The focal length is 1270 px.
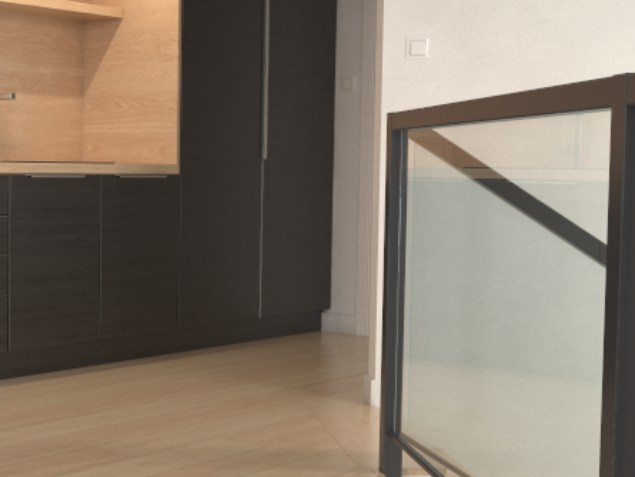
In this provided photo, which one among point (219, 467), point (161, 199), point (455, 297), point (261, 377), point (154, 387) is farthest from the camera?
point (161, 199)

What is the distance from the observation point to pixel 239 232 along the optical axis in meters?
5.94

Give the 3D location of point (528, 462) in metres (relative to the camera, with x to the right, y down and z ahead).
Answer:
(0.40, 0.43, 2.49)

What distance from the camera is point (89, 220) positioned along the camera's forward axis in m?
5.12

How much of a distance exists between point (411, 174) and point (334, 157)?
3177mm

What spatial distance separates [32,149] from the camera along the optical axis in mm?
5625

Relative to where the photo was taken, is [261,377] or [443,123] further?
[261,377]

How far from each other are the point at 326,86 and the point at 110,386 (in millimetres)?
2303

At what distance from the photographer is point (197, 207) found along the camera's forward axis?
568cm

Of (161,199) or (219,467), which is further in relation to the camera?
(161,199)

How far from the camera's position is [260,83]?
6019mm

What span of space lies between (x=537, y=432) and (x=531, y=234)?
0.37m

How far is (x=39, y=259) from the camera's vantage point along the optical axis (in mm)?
4906

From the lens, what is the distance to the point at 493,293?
272cm

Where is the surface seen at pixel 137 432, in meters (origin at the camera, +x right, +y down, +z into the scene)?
(-0.57, 0.62, 3.99)

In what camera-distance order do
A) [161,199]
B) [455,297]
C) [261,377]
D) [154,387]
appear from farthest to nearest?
[161,199] → [261,377] → [154,387] → [455,297]

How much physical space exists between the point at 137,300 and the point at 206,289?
0.46 meters

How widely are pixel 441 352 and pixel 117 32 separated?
10.3 feet

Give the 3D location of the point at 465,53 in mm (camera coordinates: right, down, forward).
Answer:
(515, -650, 4554)

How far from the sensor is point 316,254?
21.2 ft

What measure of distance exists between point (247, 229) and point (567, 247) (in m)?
3.76

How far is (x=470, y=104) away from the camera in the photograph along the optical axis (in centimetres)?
281

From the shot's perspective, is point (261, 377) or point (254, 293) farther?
point (254, 293)
